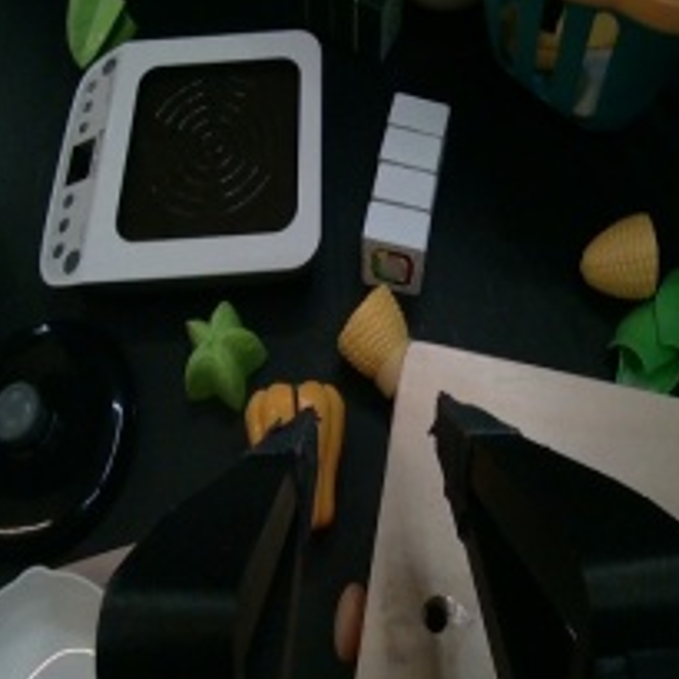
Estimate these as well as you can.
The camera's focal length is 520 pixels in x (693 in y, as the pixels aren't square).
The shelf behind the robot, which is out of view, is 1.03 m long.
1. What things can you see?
I can see a white toy cooktop, a row of white blocks, two yellow ridged pieces, a green star-shaped piece, an orange toy vegetable, green leaves, a dark lid, a white bowl, a teal basket and a wooden board.
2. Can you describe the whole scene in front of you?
I'm looking down at a dark surface with toy kitchen items scattered across it, including a white toy cooktop, pretend food and a light wooden board. A dark lid and part of a white bowl are on the left, and a teal basket is at the top right. My two black gripper fingers reach in from the bottom.
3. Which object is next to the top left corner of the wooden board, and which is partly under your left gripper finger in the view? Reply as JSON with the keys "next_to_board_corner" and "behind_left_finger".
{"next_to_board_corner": "yellow ridged cone-shaped piece", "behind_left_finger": "orange ridged toy vegetable"}
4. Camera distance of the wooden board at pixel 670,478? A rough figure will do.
Roughly 161 mm.
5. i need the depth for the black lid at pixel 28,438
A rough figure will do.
Maybe 278 mm.
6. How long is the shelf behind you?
The shelf behind me is 1.03 m long.
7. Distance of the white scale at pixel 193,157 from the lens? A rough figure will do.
Maybe 336 mm.
